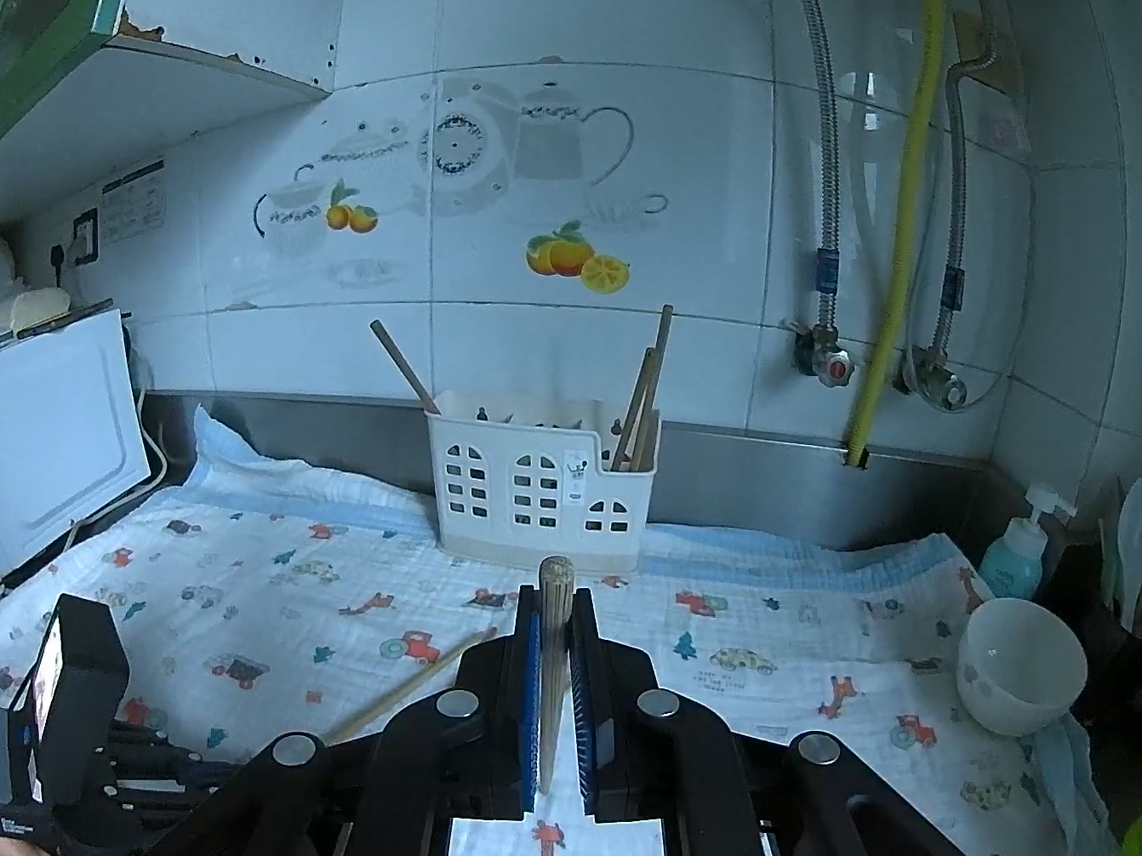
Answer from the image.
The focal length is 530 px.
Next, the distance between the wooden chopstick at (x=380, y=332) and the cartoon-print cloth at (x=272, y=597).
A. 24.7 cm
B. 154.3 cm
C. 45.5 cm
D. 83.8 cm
A
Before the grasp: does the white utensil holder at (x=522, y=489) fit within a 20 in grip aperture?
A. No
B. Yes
B
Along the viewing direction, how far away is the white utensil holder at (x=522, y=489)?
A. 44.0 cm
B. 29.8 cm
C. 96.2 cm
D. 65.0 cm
A
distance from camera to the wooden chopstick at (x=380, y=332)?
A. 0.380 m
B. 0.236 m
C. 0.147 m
A
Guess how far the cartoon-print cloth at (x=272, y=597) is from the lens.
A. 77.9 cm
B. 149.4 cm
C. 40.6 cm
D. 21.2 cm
C
